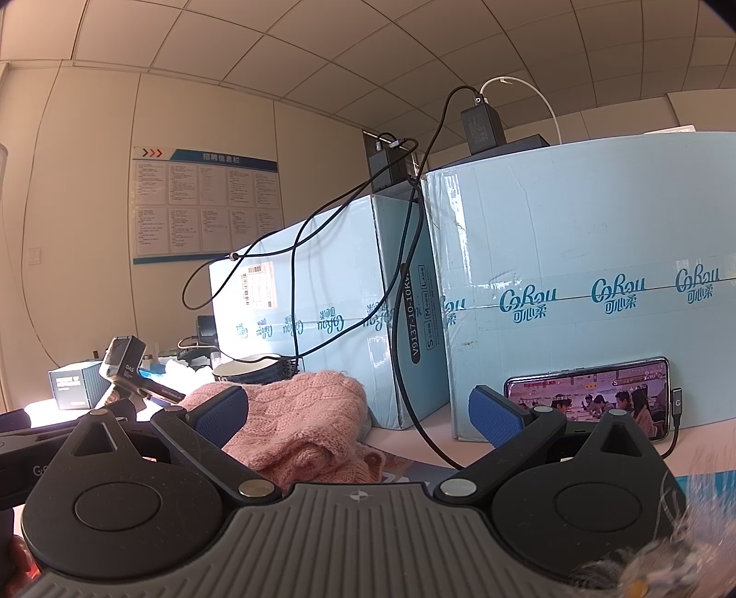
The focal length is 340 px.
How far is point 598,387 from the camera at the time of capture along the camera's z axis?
0.238 m

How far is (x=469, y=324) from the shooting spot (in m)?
0.311

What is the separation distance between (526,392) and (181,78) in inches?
109.02

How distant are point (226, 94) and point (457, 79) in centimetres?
196.3

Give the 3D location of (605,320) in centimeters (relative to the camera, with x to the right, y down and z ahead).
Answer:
(21.6, 1.2, 24.1)

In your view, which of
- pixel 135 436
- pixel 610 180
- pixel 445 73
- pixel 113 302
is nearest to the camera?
pixel 135 436

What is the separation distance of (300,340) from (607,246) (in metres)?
0.411

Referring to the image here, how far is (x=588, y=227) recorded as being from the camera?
0.243 m

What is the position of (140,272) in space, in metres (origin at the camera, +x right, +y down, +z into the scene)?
(-1.255, -0.203, 1.722)

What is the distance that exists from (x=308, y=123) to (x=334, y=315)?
293.0cm

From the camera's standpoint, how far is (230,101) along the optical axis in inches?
86.48

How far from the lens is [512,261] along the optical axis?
28.4 cm

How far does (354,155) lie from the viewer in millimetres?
3219

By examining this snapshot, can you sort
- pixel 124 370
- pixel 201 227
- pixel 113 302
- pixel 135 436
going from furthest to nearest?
pixel 201 227, pixel 113 302, pixel 124 370, pixel 135 436

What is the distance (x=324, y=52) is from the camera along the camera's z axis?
6.514ft

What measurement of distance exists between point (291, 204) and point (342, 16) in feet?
4.920

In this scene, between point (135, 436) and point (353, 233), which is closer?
point (135, 436)

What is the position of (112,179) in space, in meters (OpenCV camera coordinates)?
(-1.463, -0.766, 1.584)

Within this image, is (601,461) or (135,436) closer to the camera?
(601,461)

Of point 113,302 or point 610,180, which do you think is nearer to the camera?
point 610,180

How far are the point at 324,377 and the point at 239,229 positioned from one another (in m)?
2.187

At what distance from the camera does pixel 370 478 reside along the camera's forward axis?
230 millimetres

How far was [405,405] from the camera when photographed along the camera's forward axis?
1.184 ft
